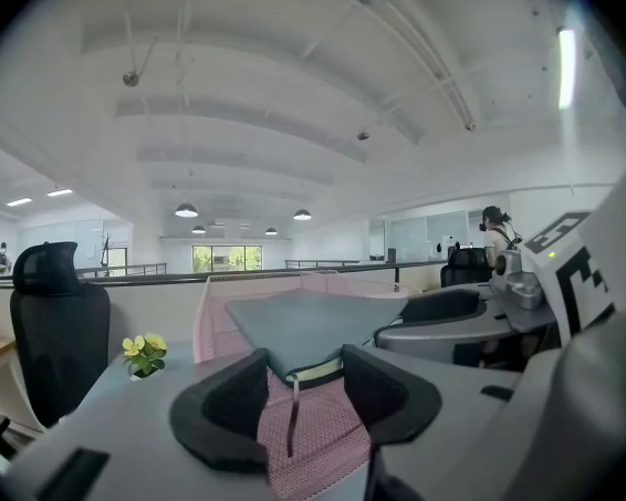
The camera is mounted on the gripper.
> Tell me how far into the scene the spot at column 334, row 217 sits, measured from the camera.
500.9 cm.
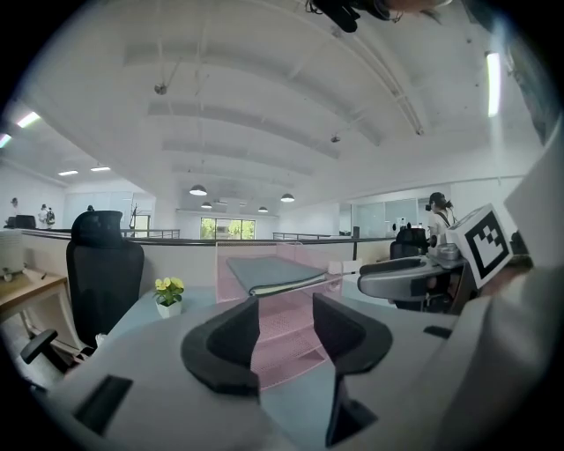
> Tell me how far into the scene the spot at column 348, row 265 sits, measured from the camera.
111.2 cm.
